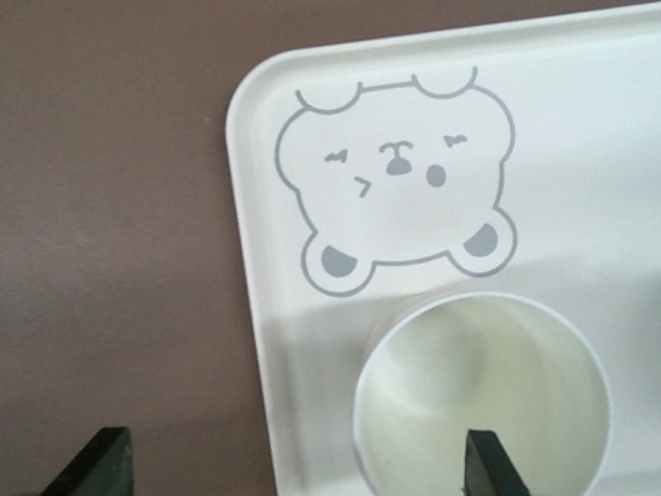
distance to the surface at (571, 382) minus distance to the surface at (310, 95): -0.043 m
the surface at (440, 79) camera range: 0.242 m
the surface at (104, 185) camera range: 0.246 m
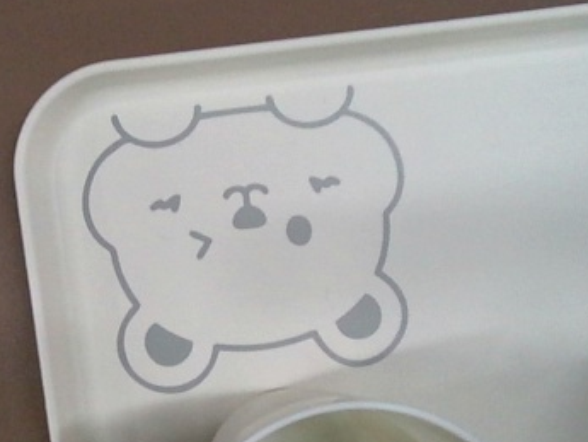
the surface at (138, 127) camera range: 0.210 m
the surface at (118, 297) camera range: 0.204 m
